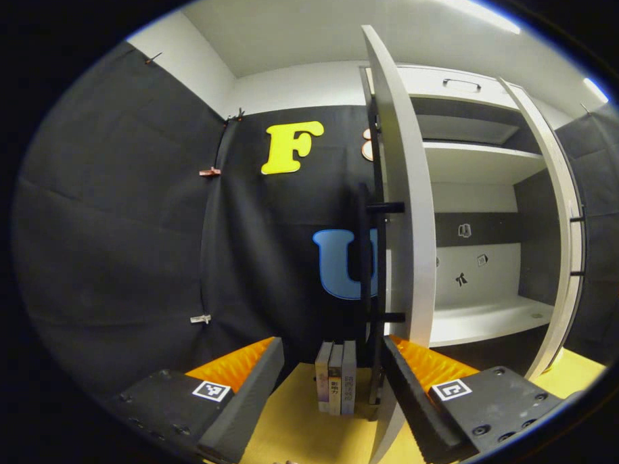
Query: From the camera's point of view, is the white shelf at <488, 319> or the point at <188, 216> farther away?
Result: My answer is the point at <188, 216>.
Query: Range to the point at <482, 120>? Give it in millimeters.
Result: The depth is 396mm.
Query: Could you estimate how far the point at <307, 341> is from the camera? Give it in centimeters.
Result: Roughly 86.3cm.
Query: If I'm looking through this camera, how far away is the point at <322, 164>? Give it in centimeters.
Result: I'd say 97.6cm.
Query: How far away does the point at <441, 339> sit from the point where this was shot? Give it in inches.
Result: The camera is 12.3in from the point at <441, 339>.
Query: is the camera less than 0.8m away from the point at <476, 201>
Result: yes
